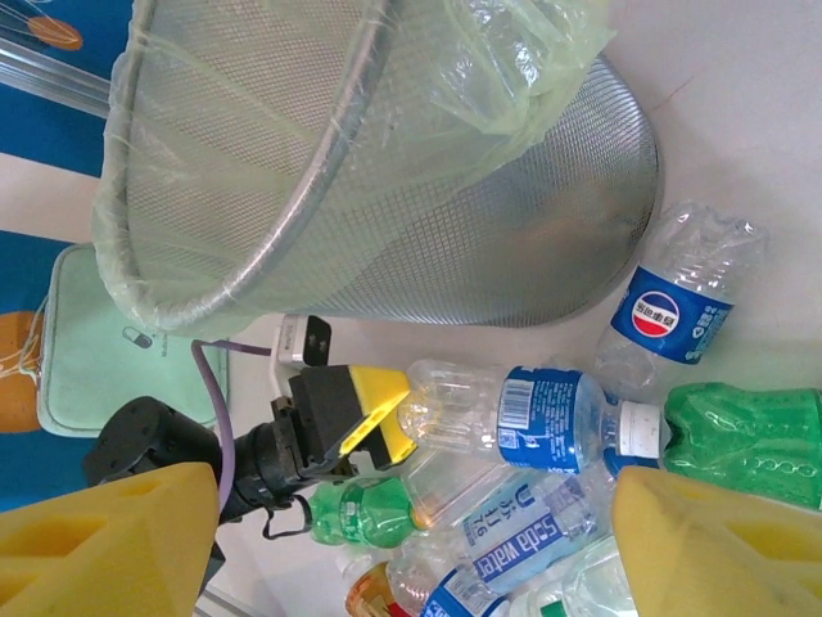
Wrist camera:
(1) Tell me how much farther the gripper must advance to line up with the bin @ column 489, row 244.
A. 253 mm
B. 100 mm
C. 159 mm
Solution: C.
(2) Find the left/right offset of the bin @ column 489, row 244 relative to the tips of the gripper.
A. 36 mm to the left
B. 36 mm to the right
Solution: B.
